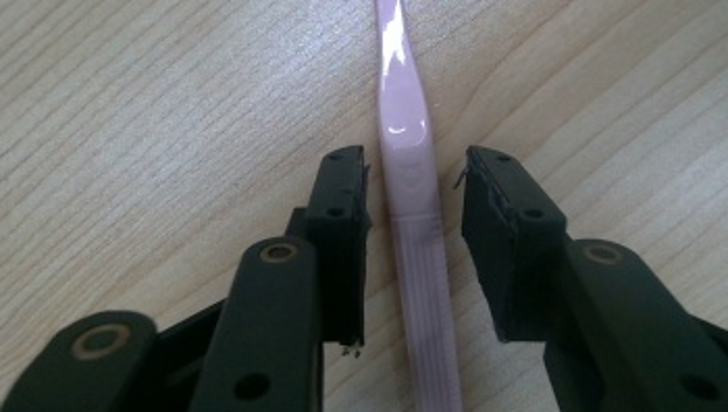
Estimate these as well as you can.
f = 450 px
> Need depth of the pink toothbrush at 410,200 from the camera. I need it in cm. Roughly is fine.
11 cm, roughly.
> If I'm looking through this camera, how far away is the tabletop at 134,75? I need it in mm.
111 mm, roughly.
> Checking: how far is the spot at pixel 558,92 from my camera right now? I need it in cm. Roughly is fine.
The camera is 11 cm from the spot at pixel 558,92.
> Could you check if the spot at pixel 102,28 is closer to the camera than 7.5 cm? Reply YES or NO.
NO.
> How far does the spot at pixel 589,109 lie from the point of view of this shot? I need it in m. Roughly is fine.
Maybe 0.11 m.
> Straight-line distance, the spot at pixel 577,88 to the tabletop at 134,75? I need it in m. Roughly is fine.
roughly 0.11 m
